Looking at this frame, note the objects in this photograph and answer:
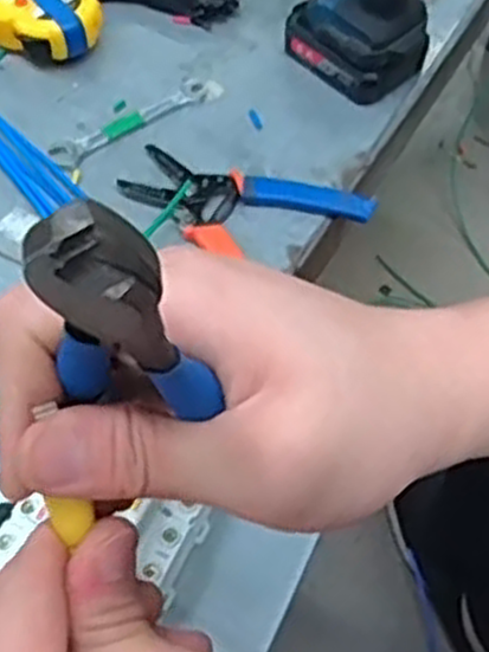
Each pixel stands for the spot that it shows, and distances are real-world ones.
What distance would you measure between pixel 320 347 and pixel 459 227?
0.981m

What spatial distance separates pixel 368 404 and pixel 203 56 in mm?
500

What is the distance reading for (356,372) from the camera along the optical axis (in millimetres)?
239

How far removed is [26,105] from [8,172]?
6.6 cm

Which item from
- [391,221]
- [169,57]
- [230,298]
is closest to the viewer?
[230,298]

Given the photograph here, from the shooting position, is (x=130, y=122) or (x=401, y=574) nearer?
(x=130, y=122)

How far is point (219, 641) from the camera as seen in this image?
1.488 feet

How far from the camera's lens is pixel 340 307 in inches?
10.18

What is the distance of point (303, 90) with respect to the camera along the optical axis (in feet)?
2.173

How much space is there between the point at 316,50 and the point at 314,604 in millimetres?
517

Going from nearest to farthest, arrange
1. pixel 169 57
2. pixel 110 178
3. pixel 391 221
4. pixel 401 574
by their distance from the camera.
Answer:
pixel 110 178 < pixel 169 57 < pixel 401 574 < pixel 391 221

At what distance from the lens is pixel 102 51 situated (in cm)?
67.1

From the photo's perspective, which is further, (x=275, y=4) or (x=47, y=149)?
(x=275, y=4)

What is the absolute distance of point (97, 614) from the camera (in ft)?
0.804

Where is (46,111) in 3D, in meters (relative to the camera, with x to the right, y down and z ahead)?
(-0.142, -0.154, 0.647)

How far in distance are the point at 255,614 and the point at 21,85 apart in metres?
0.411

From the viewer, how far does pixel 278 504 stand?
23.0 centimetres

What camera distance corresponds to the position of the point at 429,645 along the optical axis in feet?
2.950

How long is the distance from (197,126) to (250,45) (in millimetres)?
97

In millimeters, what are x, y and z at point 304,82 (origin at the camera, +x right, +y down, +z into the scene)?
(45, -181, 666)

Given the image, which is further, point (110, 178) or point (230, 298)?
point (110, 178)

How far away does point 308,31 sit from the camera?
652mm

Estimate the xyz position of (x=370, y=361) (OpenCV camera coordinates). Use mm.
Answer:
(33, 9, 243)
